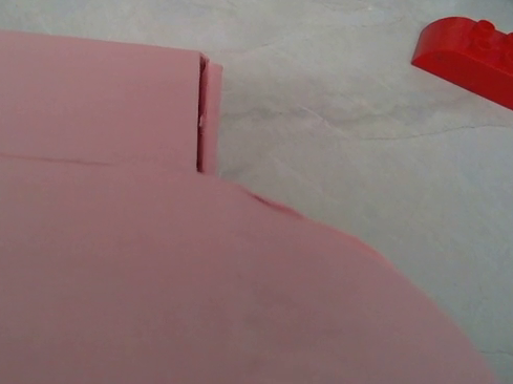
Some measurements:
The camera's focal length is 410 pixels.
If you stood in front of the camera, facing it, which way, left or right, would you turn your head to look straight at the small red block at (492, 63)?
Left
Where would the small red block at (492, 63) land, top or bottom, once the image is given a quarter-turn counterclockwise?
Top
